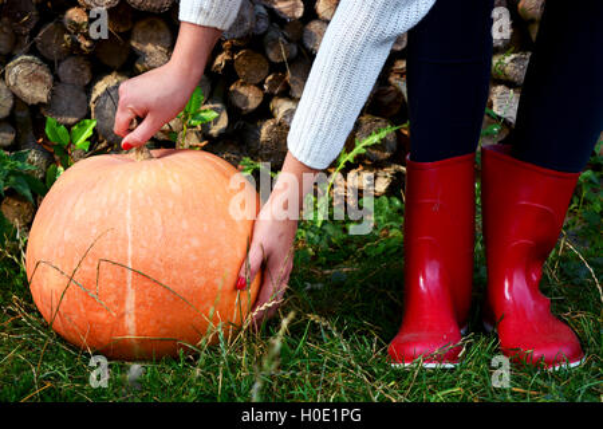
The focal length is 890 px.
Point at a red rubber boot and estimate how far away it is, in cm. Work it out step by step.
Location: (524, 255)
Opposite edges: (508, 148), (535, 362)
Apparent size = √((535 − 508)² + (362 − 148)²) = 216 px
Physical size ≈ 32.0 cm
Distance = focal length × physical size ÷ apparent size = 890 × 32.0 ÷ 216 = 131.9 cm
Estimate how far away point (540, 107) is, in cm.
129.1
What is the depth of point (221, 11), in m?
1.317
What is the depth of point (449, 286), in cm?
133.6
